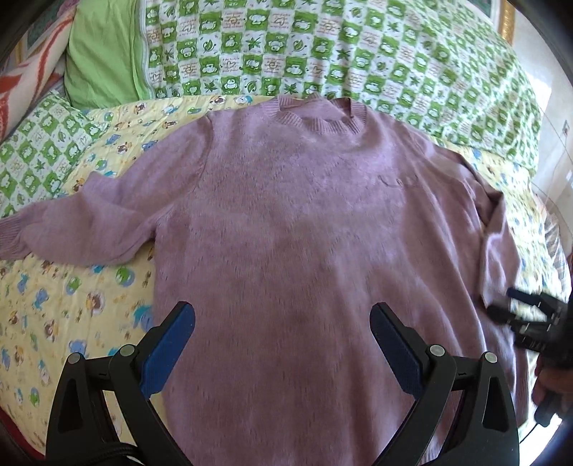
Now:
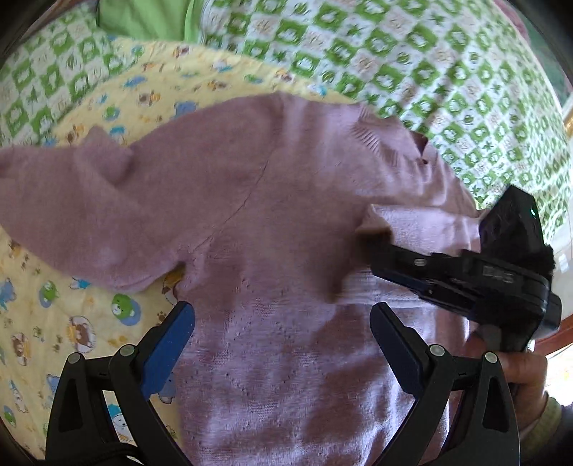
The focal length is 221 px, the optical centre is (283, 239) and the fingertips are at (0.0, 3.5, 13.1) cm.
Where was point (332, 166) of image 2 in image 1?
[258, 147]
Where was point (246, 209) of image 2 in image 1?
[194, 192]
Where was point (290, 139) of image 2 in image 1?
[221, 140]
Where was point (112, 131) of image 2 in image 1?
[105, 174]
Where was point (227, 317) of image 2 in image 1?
[185, 259]
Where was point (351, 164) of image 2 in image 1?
[275, 141]
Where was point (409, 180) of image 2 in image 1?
[336, 136]
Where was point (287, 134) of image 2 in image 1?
[219, 138]
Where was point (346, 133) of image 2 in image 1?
[268, 121]
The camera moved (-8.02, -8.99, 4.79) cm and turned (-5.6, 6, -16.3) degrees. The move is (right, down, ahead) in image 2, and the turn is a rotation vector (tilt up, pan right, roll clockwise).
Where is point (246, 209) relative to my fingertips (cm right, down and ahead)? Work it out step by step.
Same point in image 1: (194, 192)
Lens distortion: too large to triangulate
Estimated depth: about 19.7 cm
Right of the camera = (x - centre x) * depth / focal length = (246 - 283) * 19.7 / 221 = -3.3 cm
Down from the camera = (y - centre y) * depth / focal length = (209 - 239) * 19.7 / 221 = -2.7 cm
From the fingertips = (right, down, depth) - fingertips = (-3.3, -2.7, 19.7) - (0.0, 3.5, 13.1) = (-3.3, -6.2, 6.6) cm
Between the fingers? no
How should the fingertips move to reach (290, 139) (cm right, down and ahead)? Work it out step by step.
Same point in image 1: (221, 140)
Lens distortion: too large to triangulate
Estimated depth: about 22.9 cm
Right of the camera: about 0.8 cm
Down from the camera: about -11.1 cm
From the fingertips = (right, down, depth) - fingertips = (0.8, -11.1, 22.9) - (0.0, 3.5, 13.1) = (0.8, -14.6, 9.8) cm
Between the fingers? no
